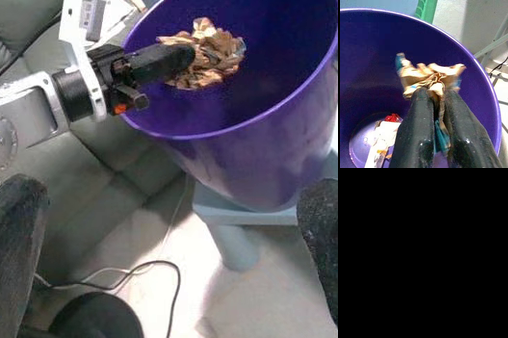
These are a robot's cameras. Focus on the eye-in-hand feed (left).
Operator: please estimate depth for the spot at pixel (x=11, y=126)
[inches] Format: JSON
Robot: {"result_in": 12.2}
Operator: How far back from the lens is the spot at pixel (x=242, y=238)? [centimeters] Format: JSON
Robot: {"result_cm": 82.4}
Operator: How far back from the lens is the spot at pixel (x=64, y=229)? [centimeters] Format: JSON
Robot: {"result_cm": 92.0}
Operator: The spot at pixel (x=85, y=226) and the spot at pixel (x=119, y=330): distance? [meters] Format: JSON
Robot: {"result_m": 0.258}
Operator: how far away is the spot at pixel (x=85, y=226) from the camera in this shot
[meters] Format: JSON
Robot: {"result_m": 0.957}
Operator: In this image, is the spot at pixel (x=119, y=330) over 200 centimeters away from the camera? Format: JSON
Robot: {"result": false}
